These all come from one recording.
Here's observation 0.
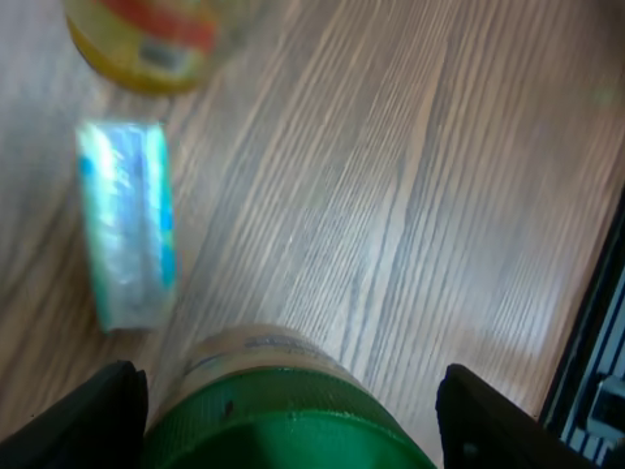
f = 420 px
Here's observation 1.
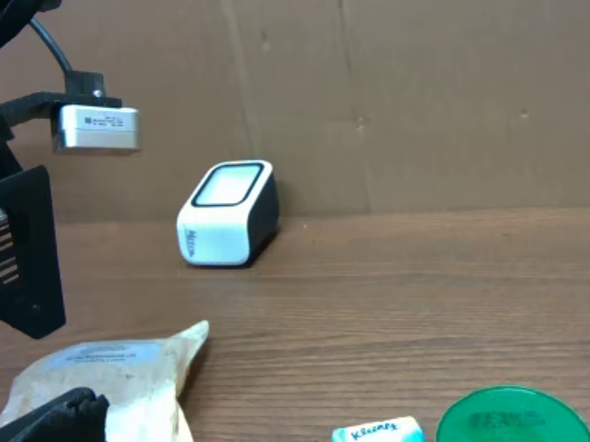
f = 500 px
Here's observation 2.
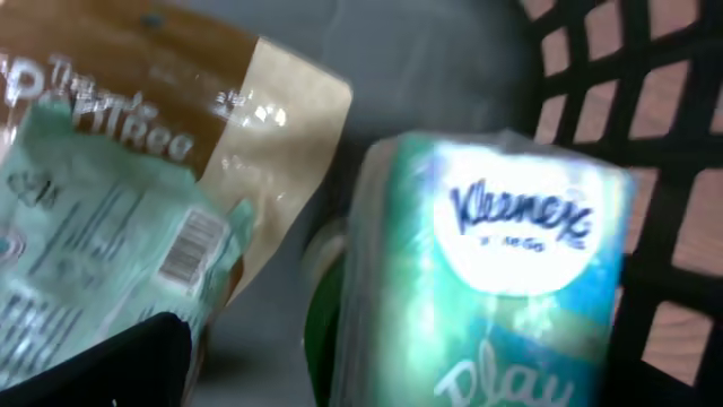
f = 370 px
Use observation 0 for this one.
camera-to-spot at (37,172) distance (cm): 17.2
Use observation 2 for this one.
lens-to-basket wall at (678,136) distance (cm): 10.4
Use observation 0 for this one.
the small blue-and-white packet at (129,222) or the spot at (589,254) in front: small blue-and-white packet at (129,222)
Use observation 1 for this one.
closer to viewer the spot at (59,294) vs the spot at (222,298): spot at (59,294)
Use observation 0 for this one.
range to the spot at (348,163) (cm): 23.8
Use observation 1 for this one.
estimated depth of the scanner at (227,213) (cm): 56.3
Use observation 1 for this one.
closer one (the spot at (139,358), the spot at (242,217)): spot at (139,358)
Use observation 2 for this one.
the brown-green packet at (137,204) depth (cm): 11.7
